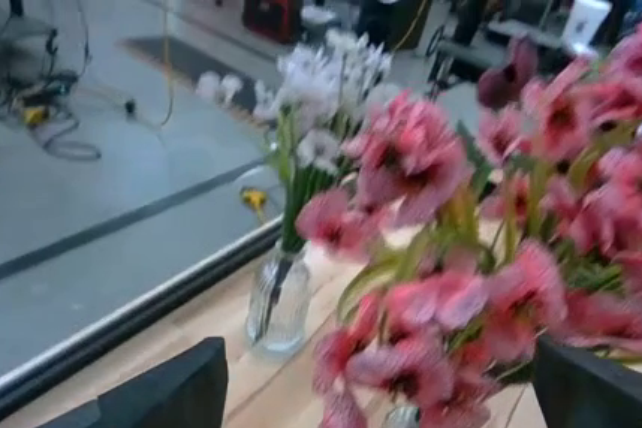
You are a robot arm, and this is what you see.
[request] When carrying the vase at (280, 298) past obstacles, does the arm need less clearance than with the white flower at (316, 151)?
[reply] no
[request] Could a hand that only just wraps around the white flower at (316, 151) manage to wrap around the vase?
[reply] no
